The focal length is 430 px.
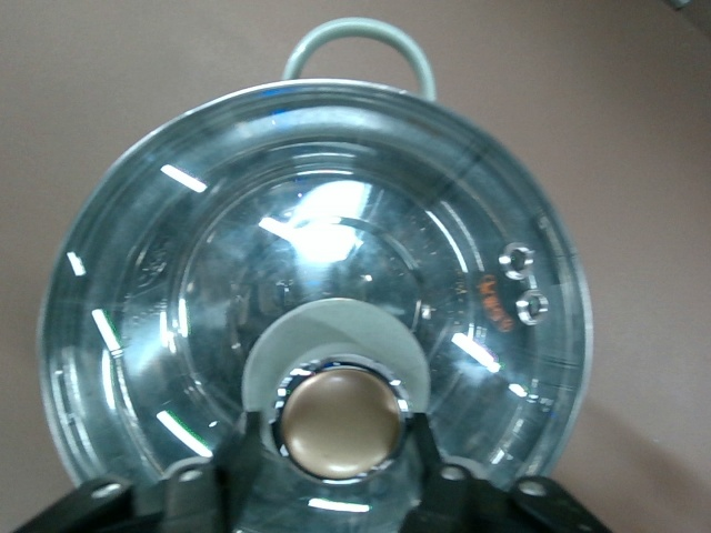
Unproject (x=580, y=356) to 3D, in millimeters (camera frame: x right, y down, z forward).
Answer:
(96, 37, 186)

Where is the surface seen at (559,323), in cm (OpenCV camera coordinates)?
(8.7, 2.3, 18.7)

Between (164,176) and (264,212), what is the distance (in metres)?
0.04

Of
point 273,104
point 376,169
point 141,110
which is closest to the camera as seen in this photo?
point 273,104

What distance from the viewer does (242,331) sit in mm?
195

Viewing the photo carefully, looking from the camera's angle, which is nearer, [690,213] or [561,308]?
[561,308]

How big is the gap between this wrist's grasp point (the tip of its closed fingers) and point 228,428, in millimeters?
62

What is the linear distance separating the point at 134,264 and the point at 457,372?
0.15m

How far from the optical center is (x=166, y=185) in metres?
0.18

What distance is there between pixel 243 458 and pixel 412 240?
0.373 ft

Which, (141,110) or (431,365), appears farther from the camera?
(141,110)

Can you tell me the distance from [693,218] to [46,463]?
54.7cm

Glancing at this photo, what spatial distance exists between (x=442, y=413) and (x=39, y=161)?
312 mm

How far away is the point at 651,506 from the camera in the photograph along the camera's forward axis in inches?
15.08

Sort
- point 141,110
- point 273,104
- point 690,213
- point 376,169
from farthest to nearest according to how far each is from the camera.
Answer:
point 690,213, point 141,110, point 376,169, point 273,104

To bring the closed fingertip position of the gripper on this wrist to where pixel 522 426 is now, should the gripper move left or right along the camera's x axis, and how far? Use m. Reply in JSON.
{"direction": "right", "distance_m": 0.085}

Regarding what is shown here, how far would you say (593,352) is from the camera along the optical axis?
0.35 m

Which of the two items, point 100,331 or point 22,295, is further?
point 22,295

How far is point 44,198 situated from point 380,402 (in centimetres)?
29.3

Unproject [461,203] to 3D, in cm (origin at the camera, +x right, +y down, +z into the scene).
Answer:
(4.5, -3.0, 18.8)

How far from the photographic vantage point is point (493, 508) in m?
0.11

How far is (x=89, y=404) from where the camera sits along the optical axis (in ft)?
0.61

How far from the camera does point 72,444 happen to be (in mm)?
183

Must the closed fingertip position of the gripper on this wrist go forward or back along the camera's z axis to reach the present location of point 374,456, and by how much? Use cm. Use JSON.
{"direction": "back", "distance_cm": 2.6}

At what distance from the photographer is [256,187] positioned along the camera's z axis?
18.8 cm

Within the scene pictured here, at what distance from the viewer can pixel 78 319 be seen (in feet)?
0.60

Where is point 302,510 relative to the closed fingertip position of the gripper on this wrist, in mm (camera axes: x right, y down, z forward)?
(-12, 35, 9)
